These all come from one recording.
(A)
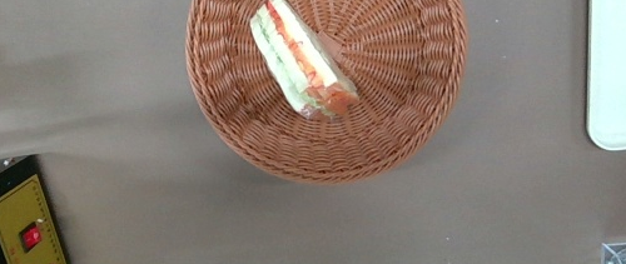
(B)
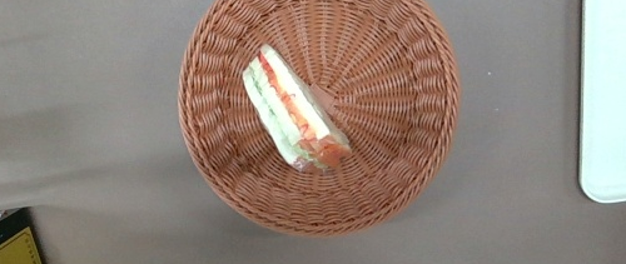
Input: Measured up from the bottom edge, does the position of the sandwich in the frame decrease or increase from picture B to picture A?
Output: increase
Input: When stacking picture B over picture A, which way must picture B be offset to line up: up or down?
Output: up
